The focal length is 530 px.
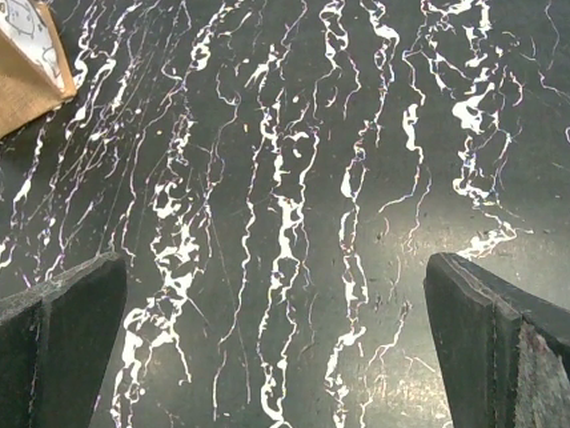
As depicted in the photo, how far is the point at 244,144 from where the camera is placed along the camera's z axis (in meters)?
0.53

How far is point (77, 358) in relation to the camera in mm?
120

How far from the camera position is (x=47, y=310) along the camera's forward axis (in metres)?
0.10

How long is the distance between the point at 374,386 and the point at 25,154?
1.579 ft

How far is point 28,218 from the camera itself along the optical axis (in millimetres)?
573

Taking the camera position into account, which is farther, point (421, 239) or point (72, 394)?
point (421, 239)

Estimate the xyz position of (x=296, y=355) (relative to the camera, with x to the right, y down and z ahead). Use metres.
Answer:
(0.009, 0.112, 0.419)

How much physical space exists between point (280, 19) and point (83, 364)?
54.9cm

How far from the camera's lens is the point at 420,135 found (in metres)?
0.48

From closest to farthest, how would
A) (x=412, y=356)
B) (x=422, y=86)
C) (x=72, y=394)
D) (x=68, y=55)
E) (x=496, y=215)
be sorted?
(x=72, y=394) → (x=412, y=356) → (x=496, y=215) → (x=422, y=86) → (x=68, y=55)

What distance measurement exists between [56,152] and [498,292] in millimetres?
595

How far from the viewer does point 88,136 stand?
0.60m

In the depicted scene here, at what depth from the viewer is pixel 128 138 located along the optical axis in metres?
0.59

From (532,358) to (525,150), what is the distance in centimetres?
40.1

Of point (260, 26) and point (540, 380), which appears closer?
point (540, 380)

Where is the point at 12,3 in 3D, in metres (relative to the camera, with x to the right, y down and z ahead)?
(-0.307, -0.237, 0.592)

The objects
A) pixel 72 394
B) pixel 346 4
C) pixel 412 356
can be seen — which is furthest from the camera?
pixel 346 4

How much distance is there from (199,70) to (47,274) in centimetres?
27.5

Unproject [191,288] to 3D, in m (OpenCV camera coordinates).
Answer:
(-0.084, 0.067, 0.475)

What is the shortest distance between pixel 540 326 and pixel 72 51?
72.3cm

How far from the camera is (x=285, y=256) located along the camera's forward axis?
462 millimetres

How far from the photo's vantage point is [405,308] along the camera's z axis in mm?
410

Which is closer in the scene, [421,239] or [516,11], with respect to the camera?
[421,239]
